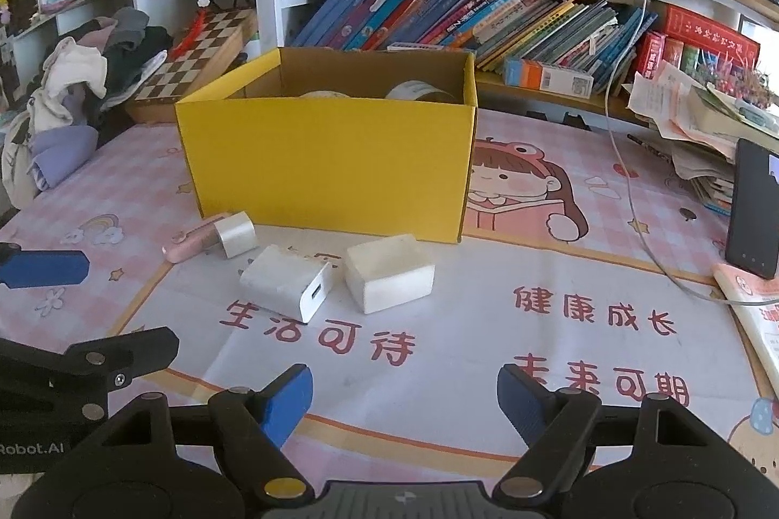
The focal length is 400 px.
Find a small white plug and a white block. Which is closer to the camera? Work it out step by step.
Small white plug: pixel (233, 234), depth ≈ 29.6 cm
White block: pixel (390, 272), depth ≈ 25.9 cm
Compare the depths: 25.9 < 29.6
Closer: white block
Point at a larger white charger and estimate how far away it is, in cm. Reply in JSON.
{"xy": [285, 282], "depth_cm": 25.2}
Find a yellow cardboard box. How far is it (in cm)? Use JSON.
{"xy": [330, 159], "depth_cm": 28.7}
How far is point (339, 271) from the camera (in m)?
0.301
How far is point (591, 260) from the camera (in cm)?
32.0
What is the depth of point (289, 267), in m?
0.261
